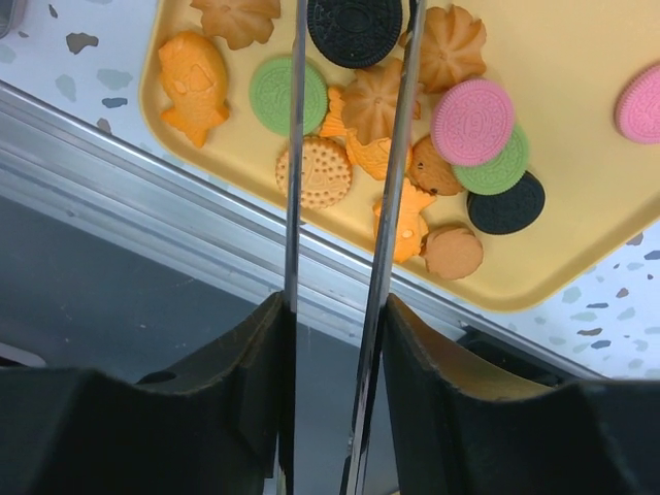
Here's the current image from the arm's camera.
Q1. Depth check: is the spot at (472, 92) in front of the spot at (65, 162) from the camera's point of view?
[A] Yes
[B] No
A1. A

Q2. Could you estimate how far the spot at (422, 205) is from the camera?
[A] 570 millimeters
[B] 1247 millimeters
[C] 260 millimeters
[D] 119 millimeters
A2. C

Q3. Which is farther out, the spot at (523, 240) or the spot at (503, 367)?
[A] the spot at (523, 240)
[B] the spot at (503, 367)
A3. B

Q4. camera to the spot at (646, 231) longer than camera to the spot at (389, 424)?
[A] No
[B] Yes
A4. A

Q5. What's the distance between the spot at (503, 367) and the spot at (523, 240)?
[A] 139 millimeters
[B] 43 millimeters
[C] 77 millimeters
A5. A

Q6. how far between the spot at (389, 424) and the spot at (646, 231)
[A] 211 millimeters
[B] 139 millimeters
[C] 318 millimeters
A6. C

